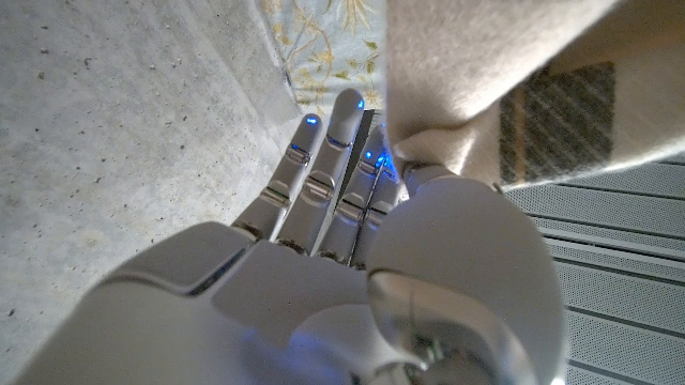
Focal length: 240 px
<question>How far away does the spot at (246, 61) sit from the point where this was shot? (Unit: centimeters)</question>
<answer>Approximately 64.6 cm.</answer>
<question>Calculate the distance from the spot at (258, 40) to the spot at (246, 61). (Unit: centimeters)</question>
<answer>Approximately 7.8 cm.</answer>
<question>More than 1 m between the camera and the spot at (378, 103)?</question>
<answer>Nope.</answer>
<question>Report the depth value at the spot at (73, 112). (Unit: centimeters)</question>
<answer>Approximately 34.9 cm.</answer>
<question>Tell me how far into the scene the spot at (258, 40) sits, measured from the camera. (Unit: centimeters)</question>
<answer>Approximately 67.2 cm.</answer>
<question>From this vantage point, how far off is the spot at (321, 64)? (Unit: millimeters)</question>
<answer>Approximately 707 mm.</answer>
